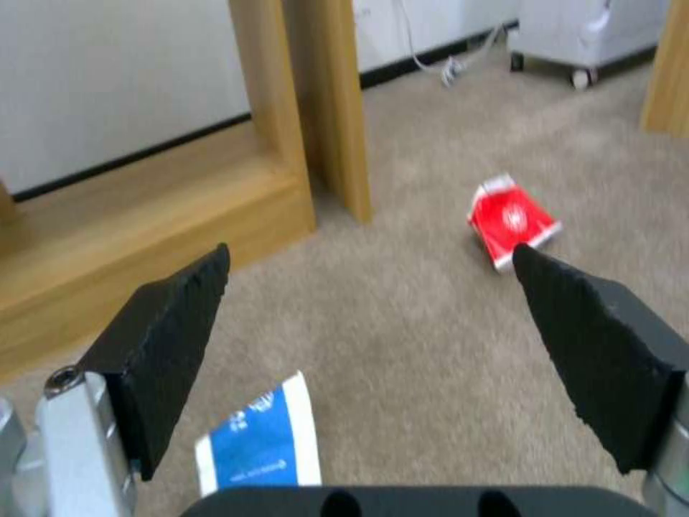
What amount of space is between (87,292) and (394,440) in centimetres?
51.4

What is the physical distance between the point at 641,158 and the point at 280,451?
0.903 m

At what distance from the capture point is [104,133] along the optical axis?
103.9 centimetres

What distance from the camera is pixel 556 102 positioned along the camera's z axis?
1044mm

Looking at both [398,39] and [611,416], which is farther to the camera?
[398,39]

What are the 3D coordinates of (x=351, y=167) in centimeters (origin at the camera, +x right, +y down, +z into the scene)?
(1.2, -13.5, 70.2)

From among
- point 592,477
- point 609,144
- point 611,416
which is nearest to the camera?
point 611,416

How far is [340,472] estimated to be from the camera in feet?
1.343

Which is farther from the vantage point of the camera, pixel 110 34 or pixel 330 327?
pixel 110 34

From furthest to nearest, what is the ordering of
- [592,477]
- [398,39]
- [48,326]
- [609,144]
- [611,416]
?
[398,39], [609,144], [48,326], [592,477], [611,416]

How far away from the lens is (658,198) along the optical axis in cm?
67.3

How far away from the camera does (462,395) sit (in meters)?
0.454

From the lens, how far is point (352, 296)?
23.99 inches

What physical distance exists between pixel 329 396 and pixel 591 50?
1.042 meters

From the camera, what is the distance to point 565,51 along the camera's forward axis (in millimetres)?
1033

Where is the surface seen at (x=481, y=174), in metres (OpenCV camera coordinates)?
(0.326, -0.148, 0.829)

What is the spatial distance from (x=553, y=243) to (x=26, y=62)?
1.305 m

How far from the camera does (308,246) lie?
72.5cm

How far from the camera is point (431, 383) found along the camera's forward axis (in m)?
0.472

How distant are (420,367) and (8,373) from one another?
640 mm

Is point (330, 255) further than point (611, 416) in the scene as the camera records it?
Yes

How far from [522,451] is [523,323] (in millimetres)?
165

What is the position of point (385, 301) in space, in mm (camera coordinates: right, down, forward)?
(68, 57, 589)
